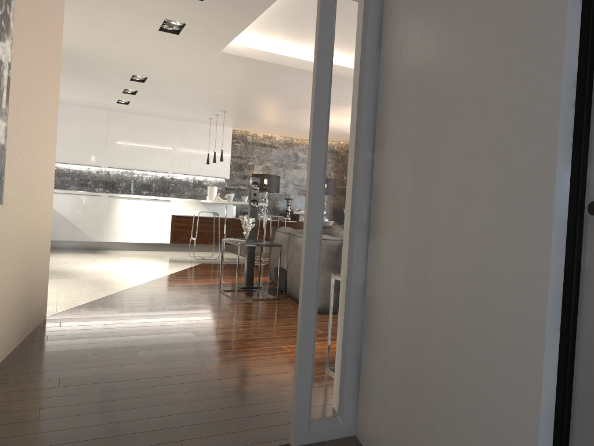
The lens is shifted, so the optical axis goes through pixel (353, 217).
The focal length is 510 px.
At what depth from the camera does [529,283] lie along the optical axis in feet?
3.77

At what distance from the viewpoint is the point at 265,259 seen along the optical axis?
30.0 ft

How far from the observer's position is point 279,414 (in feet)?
7.55

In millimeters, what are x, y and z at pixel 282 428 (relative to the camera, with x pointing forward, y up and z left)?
(2157, -888, 298)

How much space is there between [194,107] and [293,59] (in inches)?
131

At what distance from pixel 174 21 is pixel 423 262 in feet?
12.7

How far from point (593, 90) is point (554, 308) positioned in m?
0.47

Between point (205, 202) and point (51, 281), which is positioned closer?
point (51, 281)

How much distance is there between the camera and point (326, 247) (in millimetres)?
2051

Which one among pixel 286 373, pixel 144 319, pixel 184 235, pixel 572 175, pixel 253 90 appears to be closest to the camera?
pixel 572 175

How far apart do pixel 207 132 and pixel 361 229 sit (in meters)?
8.68

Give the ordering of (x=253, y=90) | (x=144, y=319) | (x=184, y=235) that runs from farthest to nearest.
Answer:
(x=184, y=235) > (x=253, y=90) > (x=144, y=319)

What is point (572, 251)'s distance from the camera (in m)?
1.08

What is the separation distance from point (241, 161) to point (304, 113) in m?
3.00

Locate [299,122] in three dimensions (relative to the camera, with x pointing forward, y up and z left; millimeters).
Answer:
(9222, 1717, 965)

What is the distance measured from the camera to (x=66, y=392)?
240 centimetres

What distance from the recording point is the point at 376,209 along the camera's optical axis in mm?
2055

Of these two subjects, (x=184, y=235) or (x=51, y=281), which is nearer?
(x=51, y=281)

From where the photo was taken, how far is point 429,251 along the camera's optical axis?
5.27 feet

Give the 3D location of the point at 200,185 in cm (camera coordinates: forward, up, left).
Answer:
(1040, 66, 310)

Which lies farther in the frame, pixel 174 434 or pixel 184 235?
pixel 184 235

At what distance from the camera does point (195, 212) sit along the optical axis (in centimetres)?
870

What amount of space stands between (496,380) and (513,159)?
535mm
